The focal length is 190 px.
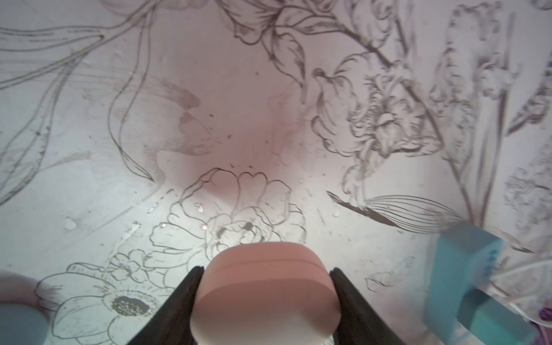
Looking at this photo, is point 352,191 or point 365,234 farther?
point 365,234

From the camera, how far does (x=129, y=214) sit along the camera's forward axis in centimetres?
11.2

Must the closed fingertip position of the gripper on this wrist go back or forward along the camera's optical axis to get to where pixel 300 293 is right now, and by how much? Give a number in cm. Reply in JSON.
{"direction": "back", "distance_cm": 2.5}

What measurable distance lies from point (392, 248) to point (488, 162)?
13.3 cm

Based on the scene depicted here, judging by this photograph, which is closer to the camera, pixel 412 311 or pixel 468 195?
pixel 468 195

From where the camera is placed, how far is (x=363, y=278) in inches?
7.87

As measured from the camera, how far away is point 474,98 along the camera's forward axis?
168 millimetres

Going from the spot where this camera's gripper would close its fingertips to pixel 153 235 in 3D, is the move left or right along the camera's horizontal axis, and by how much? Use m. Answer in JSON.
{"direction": "left", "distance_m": 0.070}

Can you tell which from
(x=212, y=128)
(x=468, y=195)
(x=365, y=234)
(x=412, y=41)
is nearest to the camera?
(x=212, y=128)

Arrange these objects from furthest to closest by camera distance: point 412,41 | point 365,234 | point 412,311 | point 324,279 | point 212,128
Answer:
1. point 412,311
2. point 365,234
3. point 412,41
4. point 212,128
5. point 324,279

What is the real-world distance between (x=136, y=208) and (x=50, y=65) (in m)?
0.072

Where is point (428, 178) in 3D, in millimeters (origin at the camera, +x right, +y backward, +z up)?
(153, -183, -9)

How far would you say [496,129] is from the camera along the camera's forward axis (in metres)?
0.191

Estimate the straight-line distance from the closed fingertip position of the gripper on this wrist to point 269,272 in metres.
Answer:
0.029

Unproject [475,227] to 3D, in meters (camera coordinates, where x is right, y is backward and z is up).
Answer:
(0.230, -0.214, -0.061)

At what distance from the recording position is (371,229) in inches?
7.09

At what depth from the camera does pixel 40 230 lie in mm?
101

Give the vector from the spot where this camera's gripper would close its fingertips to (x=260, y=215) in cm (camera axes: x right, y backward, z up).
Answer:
(-0.5, -4.3, 2.0)

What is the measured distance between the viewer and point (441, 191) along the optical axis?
0.639ft

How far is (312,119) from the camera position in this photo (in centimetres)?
12.8

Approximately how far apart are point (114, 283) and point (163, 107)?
0.109 m

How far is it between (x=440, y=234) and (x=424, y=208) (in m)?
0.054

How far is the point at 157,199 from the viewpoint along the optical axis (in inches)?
4.49

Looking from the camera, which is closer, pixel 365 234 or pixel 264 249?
pixel 264 249

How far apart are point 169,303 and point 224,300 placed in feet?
0.068

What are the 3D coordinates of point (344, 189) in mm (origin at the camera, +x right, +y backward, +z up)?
(62, -155, -15)

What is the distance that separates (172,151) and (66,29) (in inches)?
2.46
